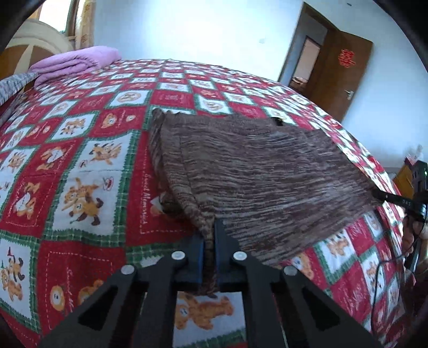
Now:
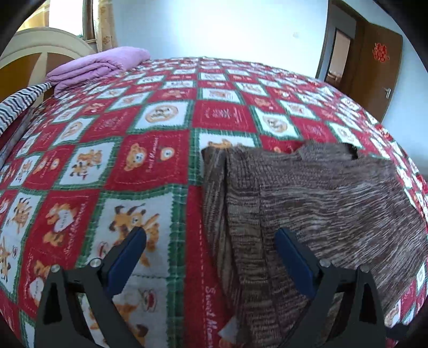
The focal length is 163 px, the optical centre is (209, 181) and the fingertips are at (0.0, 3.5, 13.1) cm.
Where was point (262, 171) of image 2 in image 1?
[186, 118]
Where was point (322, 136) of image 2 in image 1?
[253, 114]
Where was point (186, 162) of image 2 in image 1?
[142, 120]
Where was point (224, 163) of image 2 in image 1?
[164, 115]
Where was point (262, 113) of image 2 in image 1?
[204, 99]
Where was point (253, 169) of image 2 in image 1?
[181, 117]
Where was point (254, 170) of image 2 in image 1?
[182, 118]
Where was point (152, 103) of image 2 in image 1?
[122, 91]
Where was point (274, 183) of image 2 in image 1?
[193, 122]
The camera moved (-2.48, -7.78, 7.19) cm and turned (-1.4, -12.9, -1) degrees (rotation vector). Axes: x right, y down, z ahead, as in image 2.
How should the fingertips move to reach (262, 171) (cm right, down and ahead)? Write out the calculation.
Same point in image 1: (186, 118)
Lens distortion: small
With the camera's turn undone = (186, 118) rotated by (1.4, 12.9, 1) degrees = (224, 114)
Parallax in y = 114 - 171 = -57 px
Pixels from centre = 114 - 181 = -67 px
Depth = (focal length × move down - pixels from centre × move ahead) / parallax = (163 × (-7.78) - (-67) × 7.19) / (-57) = (-1268.14 - (-481.73)) / (-57) = -786.41 / (-57) = 13.8 cm
Right of the camera ≈ 4.7 cm
Down from the camera ≈ -0.9 cm
From the fingertips = (right, down, depth) - fingertips = (4.7, -0.9, 13.8) - (0.0, 3.5, 13.1) = (4.7, -4.4, 0.7) cm
Would the fingertips close on that exact spot? no
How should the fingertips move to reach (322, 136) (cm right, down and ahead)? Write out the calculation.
Same point in image 1: (253, 114)
Lens distortion: large, but it mostly cancels out here
With the camera's turn undone = (253, 114) rotated by (1.4, 12.9, 1) degrees = (298, 104)
Parallax in y = 104 - 136 = -32 px
Pixels from centre = 104 - 181 = -77 px
Depth = (focal length × move down - pixels from centre × move ahead) / parallax = (163 × (-7.78) - (-77) × 7.19) / (-32) = (-1268.14 - (-553.63)) / (-32) = -714.51 / (-32) = 22.3 cm
Right of the camera ≈ 19.5 cm
Down from the camera ≈ -7.9 cm
From the fingertips = (right, down, depth) - fingertips = (19.5, -7.9, 22.3) - (0.0, 3.5, 13.1) = (19.5, -11.4, 9.2) cm
Would the fingertips close on that exact spot? no
